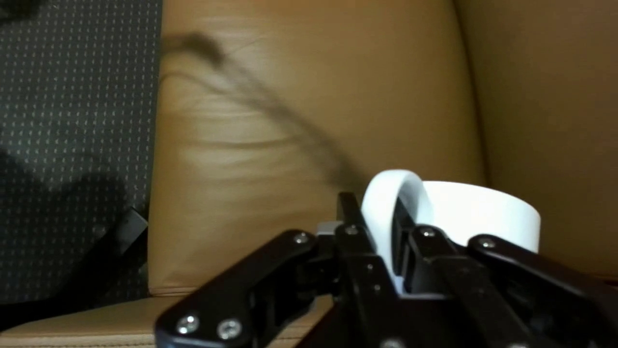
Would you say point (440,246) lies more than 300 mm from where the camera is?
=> no
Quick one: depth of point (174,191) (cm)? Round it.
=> About 49 cm from the camera.
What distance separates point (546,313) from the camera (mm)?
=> Point (546,313) sits about 102 mm away.
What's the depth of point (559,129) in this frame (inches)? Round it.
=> Roughly 16 in from the viewpoint.
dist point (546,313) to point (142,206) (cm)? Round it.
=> I'd say 103 cm.
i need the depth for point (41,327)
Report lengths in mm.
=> Around 245 mm.
